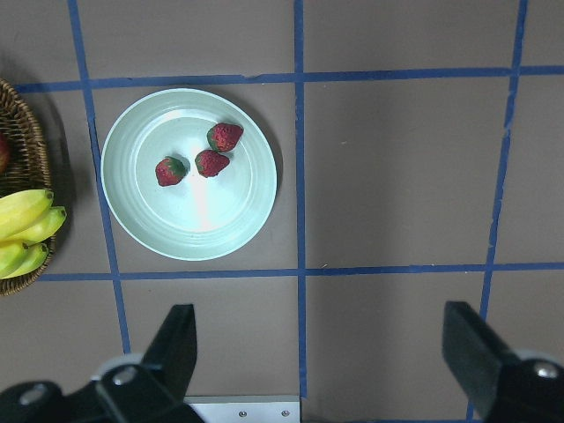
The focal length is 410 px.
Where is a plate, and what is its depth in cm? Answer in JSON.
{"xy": [195, 221], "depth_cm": 50.2}
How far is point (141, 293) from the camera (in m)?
0.538
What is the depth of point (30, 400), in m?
0.089
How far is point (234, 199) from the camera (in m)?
0.493
